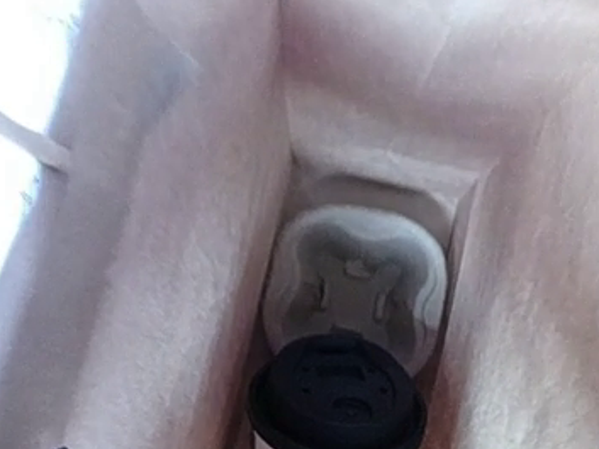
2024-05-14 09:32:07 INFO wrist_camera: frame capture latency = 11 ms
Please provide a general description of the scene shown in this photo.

The photo looks down into an open, pale brownish-pink bag that appears to be made of paper. At the bottom lies a light grey moulded carrier with a rounded outline. In front of it, near the lower edge of the view, is a cup with a dark lid.

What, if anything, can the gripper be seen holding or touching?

No gripper is visible in the photo.

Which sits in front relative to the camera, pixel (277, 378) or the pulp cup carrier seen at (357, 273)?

pixel (277, 378)

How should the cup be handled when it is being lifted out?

Keep it upright and grip it gently.

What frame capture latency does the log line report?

The reported frame capture latency is 11 ms.

